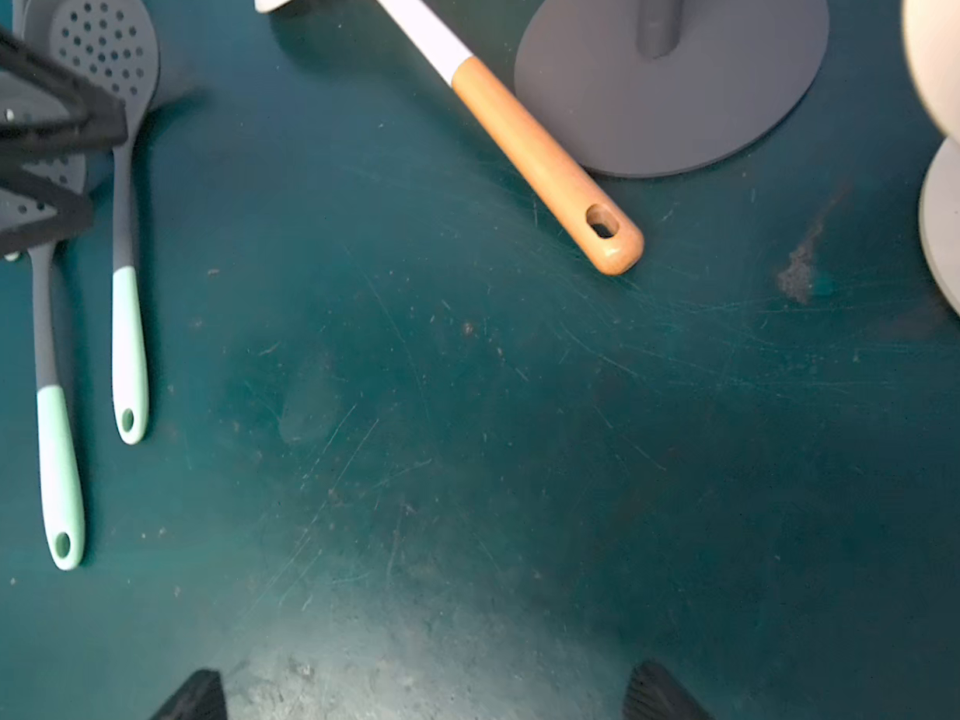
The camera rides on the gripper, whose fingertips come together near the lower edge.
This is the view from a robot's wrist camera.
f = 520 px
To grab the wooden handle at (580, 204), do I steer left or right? right
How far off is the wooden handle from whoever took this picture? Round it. 23 centimetres
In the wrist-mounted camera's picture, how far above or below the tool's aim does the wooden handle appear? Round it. up 6 centimetres
